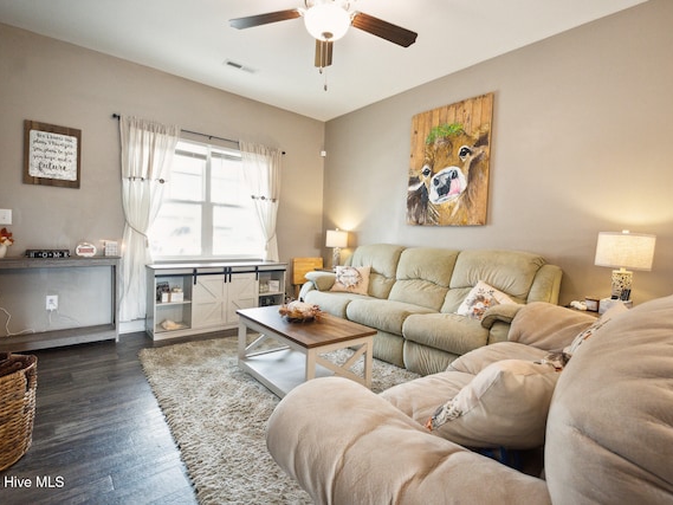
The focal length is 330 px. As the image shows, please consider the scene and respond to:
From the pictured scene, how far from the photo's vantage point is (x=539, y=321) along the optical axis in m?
2.00

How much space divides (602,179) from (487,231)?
1.00 meters

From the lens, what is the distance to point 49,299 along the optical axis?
320 cm

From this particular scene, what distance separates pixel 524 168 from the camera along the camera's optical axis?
123 inches

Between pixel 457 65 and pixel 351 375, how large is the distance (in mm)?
3215

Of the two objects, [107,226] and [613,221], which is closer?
[613,221]

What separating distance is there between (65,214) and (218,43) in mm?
2247

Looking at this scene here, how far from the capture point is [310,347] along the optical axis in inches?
81.1

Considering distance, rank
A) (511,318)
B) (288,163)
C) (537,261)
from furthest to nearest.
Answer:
1. (288,163)
2. (537,261)
3. (511,318)

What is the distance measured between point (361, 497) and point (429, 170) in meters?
3.57

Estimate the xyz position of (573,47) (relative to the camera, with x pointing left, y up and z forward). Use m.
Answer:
(-1.97, 1.71, 2.79)

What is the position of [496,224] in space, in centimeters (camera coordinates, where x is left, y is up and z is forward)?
(-159, 28, 333)

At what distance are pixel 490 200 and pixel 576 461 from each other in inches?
127

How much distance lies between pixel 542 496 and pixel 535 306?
1.80 m

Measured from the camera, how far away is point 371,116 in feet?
14.9

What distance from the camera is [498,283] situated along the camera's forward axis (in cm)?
293

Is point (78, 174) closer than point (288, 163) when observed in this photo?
Yes

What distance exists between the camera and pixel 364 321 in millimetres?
3128

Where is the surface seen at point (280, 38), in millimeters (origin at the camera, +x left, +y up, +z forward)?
(504, 1938, 3011)

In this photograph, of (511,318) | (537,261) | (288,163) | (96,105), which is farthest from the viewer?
(288,163)

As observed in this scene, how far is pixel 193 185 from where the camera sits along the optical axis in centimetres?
411

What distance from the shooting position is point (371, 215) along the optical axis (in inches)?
180

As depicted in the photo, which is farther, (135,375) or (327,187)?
(327,187)
